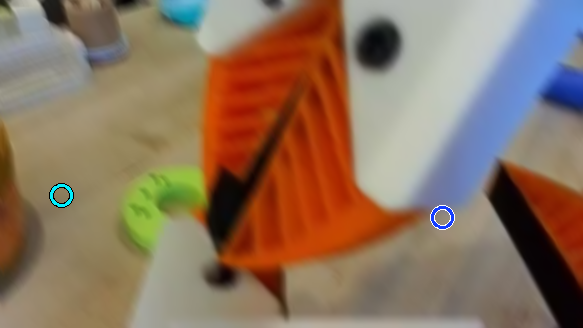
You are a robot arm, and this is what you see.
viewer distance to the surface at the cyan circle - 0.386 m
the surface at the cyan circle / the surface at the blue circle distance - 0.336 m
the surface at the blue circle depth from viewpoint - 0.418 m
